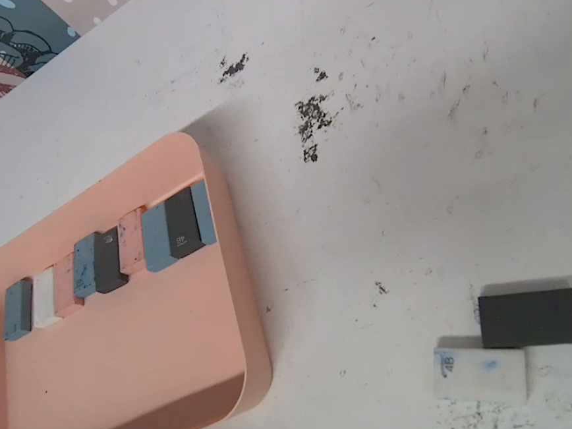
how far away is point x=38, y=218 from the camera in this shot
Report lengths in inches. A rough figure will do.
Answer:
roughly 17 in
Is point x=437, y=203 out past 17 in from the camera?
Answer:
nope
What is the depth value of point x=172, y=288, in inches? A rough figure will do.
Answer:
roughly 13 in
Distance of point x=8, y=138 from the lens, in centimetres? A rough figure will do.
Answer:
roughly 50 cm
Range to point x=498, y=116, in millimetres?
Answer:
roughly 258 mm
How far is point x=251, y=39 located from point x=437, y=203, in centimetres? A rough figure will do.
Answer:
roughly 20 cm
